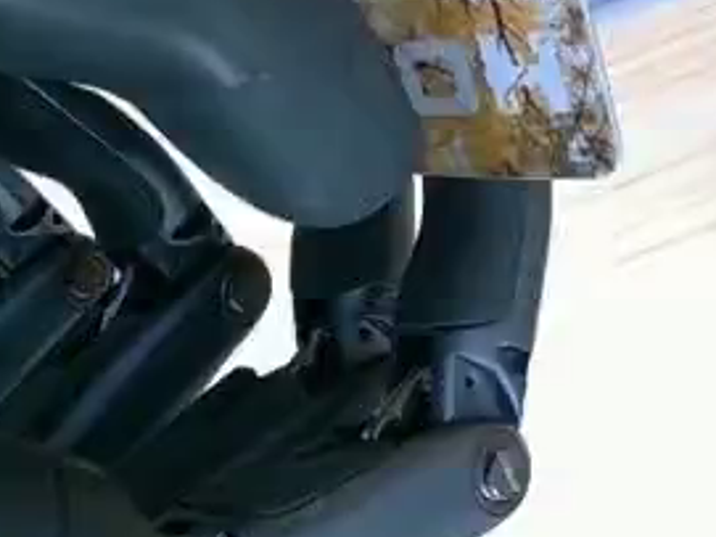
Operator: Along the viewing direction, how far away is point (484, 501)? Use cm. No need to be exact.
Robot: Somewhere near 14 centimeters.
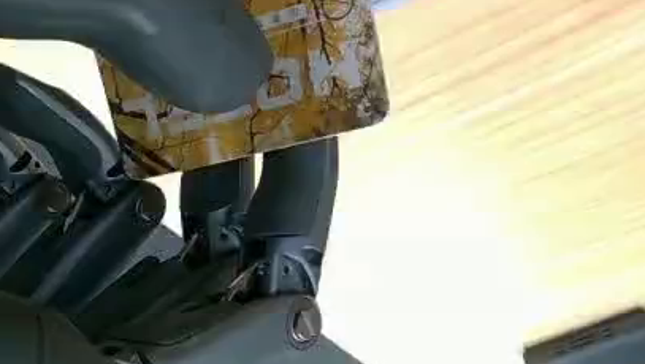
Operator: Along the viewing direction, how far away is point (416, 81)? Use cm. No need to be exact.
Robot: Somewhere near 22 centimeters.
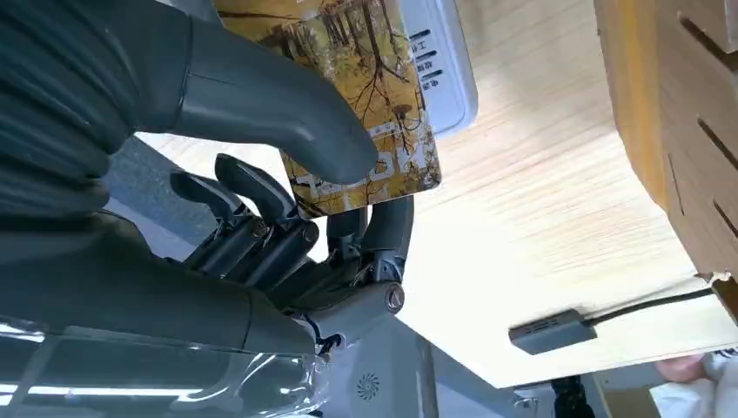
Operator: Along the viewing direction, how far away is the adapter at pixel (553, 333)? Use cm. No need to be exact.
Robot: Somewhere near 36 centimeters.
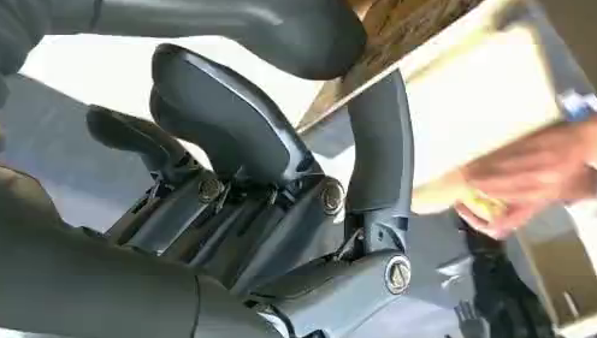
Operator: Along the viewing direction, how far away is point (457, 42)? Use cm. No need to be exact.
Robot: Somewhere near 40 centimeters.
